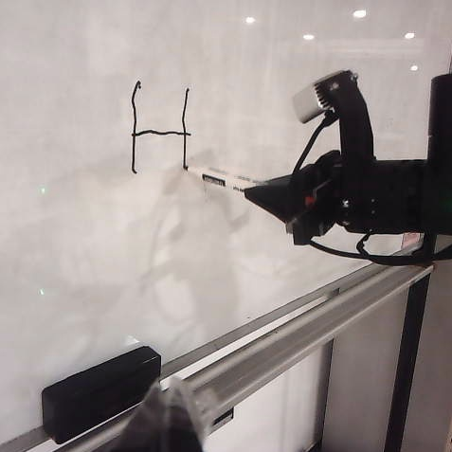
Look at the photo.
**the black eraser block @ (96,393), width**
About 5.4 centimeters across.

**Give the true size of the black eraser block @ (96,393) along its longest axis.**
I'd guess 12.8 centimeters.

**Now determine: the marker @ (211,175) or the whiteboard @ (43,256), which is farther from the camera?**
The marker is more distant.

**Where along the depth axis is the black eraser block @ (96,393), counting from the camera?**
Approximately 42.1 centimeters.

